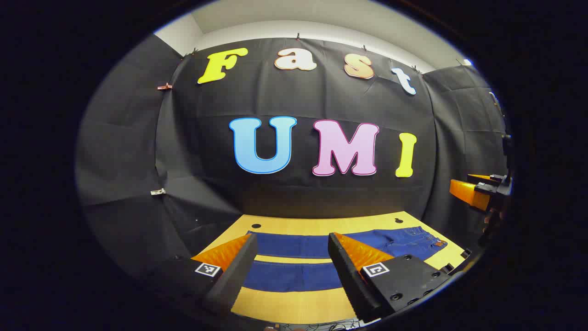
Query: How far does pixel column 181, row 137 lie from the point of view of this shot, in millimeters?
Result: I'd say 690 millimeters.
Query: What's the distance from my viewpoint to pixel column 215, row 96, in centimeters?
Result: About 67.3 centimeters.
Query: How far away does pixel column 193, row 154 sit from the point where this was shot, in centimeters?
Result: Around 72.3 centimeters.
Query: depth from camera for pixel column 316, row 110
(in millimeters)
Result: Roughly 685 millimeters from the viewpoint.
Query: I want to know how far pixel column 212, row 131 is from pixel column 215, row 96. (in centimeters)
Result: 24.7 centimeters or so.
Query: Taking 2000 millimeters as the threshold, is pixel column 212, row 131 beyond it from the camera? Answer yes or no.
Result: no
